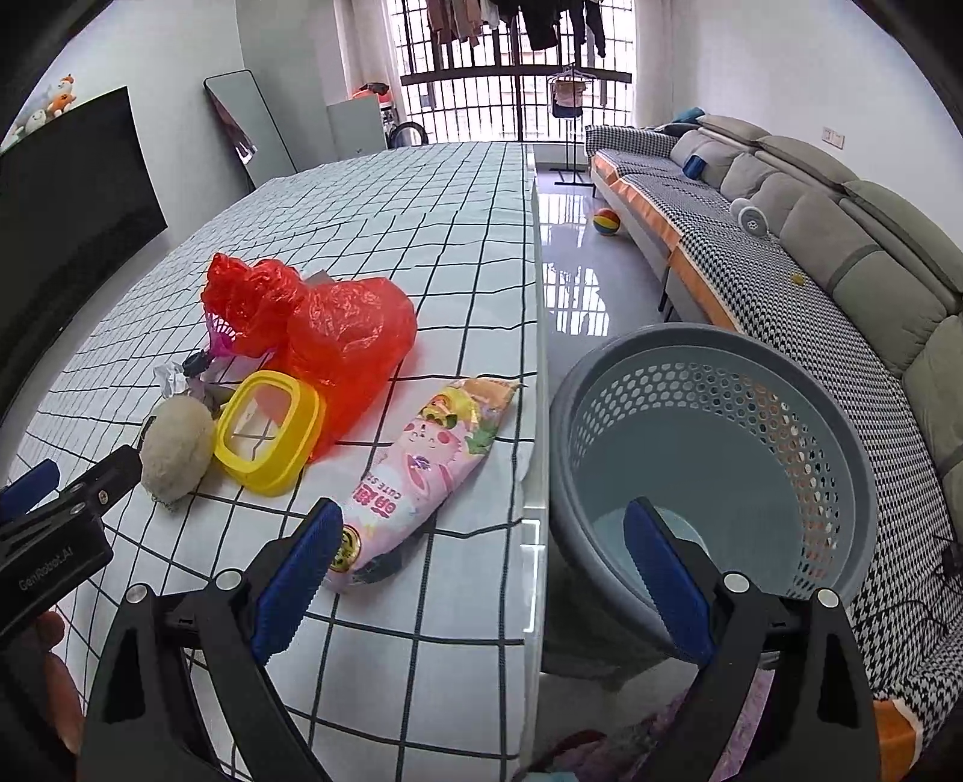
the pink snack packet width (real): 32 mm
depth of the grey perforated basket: 294 mm
